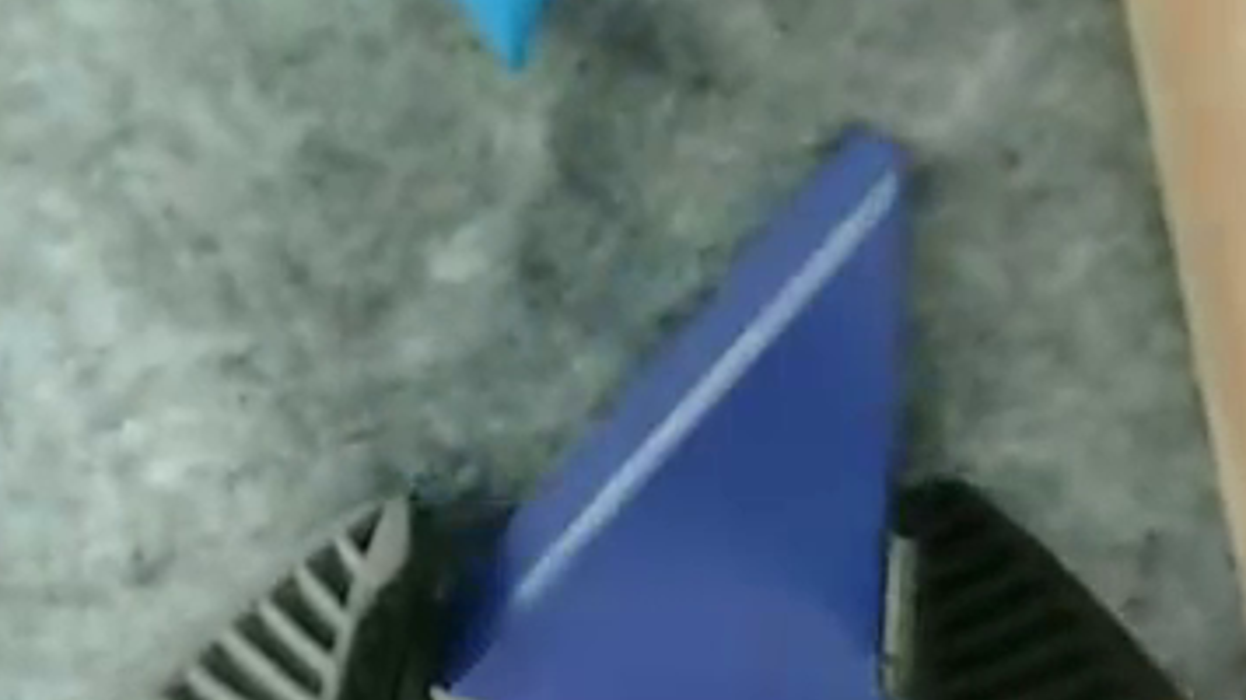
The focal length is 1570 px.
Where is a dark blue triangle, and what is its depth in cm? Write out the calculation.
Position in the image: (677, 621)
Endpoints: (538, 496), (884, 511)
Size in the image = sqrt((884 - 538)^2 + (511 - 496)^2) = 346 px
True size: about 2.4 cm
Distance from the camera = focal length * true size / size in the image = 1570 * 2.4 / 346 = 10.9 cm
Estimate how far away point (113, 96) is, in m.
0.097
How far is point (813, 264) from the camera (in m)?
0.097
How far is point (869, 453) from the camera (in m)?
0.104
